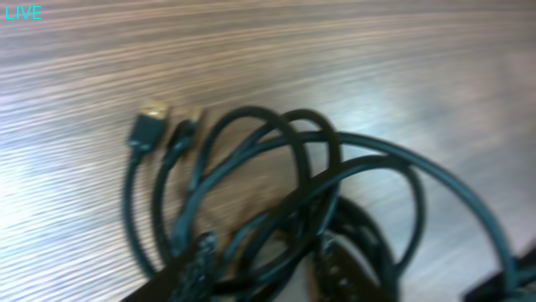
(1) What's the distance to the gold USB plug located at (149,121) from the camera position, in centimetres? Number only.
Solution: 15.6
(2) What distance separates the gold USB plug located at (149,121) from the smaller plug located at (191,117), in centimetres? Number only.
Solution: 2.5
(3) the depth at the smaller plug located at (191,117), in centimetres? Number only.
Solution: 17.1
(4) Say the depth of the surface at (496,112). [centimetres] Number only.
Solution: 30.9
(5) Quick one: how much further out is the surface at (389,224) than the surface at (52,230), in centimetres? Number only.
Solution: 9.4
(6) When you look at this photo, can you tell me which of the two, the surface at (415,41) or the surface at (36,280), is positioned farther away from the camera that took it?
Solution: surface at (415,41)
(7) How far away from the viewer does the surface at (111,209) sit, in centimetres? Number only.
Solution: 15.1
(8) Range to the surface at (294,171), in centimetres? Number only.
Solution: 19.9
